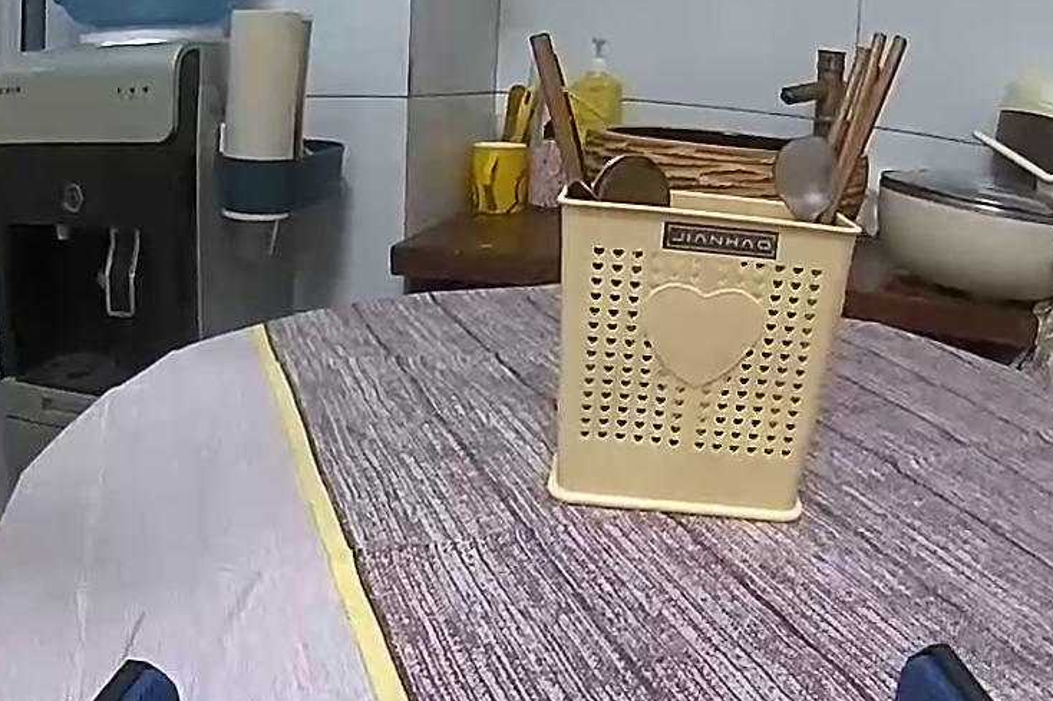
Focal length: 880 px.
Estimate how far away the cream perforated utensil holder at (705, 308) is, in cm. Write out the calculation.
Physical size ≈ 12.9 cm
Opposite edges: (563, 341), (827, 363)
Apparent size = √((827 − 563)² + (363 − 341)²) = 265 px
Depth = focal length × physical size / apparent size = 880 × 12.9 / 265 = 42.8 cm
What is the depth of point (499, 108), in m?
1.399
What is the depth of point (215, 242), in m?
0.947
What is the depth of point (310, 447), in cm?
49.1
